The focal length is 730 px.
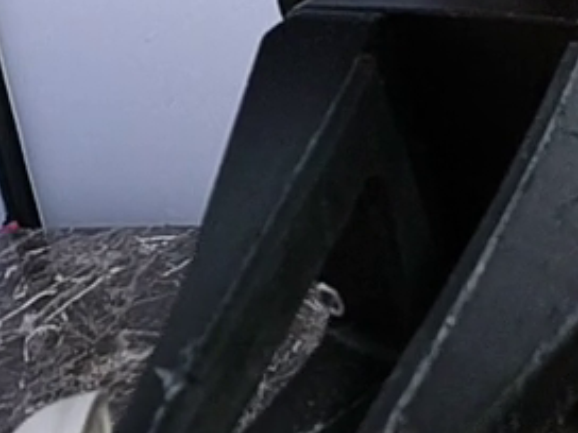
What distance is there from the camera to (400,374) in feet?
0.21

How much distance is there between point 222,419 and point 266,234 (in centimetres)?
2.1

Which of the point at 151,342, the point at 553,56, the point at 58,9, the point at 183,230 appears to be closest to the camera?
the point at 553,56

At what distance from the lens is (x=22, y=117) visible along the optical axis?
86.0 cm

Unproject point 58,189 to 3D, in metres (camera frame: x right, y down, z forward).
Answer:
(-0.289, -0.036, 0.886)

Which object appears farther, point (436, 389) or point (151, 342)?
point (151, 342)

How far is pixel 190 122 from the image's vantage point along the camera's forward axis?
79.4 cm

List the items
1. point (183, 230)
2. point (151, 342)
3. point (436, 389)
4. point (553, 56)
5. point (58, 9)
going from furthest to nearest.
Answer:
point (58, 9) > point (183, 230) > point (151, 342) > point (553, 56) > point (436, 389)

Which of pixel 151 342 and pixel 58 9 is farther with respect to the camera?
pixel 58 9

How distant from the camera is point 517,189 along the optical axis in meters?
0.07

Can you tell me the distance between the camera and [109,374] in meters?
0.50

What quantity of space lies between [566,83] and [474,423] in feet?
0.12

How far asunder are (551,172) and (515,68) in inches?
0.99

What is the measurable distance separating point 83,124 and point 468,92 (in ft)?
2.61

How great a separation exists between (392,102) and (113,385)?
1.401 ft

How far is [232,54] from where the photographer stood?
748 millimetres

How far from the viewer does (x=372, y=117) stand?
9.2 centimetres

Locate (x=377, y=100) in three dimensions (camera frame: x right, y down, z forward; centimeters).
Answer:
(1.1, -1.5, 9.3)

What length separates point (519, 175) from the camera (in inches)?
2.67

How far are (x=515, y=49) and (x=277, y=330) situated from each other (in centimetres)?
4.5

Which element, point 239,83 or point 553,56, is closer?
point 553,56

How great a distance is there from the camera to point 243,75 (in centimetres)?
75.6

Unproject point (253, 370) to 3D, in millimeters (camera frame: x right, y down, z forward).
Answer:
(-4, 18, 82)
